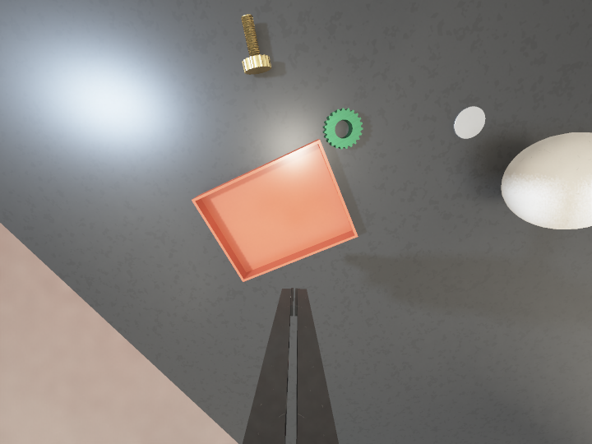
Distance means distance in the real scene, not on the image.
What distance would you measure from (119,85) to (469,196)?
0.29 metres

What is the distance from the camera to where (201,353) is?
0.28 m

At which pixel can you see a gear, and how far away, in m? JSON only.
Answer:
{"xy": [352, 128], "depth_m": 0.177}

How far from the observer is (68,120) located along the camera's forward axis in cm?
18.8

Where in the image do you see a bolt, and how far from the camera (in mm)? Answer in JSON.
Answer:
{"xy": [255, 59], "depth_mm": 157}

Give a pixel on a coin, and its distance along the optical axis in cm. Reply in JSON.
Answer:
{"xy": [469, 122], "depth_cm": 18.6}

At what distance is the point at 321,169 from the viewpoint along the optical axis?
0.20 metres

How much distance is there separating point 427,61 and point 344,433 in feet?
1.42

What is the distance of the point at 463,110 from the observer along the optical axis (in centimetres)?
18.3

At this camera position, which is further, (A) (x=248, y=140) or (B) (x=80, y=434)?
(B) (x=80, y=434)

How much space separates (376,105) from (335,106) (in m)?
0.03

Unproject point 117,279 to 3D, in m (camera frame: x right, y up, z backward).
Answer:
(-0.178, -0.057, -0.240)

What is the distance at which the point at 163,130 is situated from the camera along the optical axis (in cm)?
19.0

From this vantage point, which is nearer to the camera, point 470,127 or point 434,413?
point 470,127

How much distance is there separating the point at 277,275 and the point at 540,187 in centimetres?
20.9

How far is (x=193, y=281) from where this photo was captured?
0.24 m

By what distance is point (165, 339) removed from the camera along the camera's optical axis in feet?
0.88

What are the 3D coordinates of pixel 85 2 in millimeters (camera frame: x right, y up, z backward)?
(-141, 147, -162)

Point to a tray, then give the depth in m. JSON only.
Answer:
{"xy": [278, 212], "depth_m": 0.212}

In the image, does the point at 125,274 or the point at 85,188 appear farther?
the point at 125,274

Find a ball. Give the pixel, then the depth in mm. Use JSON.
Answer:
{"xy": [552, 182], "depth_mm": 152}

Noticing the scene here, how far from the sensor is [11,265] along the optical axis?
433 mm
